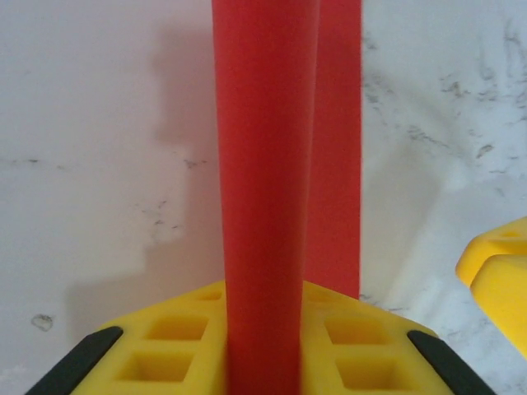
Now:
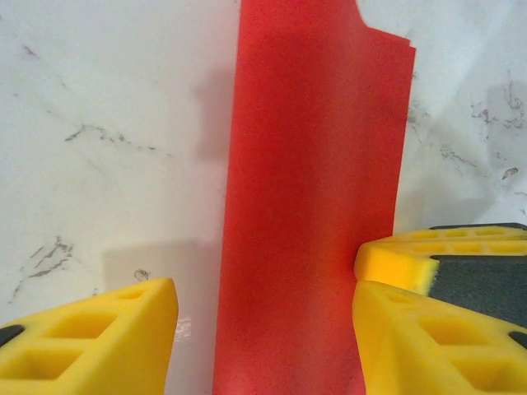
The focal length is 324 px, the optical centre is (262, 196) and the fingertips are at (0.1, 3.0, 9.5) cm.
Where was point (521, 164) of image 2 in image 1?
[496, 141]
